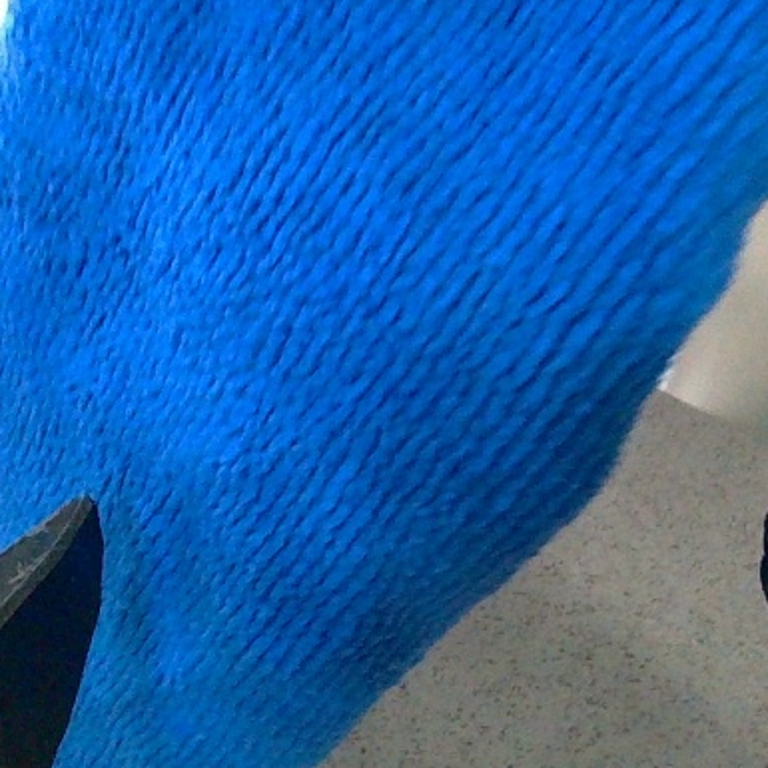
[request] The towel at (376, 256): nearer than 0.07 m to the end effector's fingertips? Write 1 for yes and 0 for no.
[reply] 1
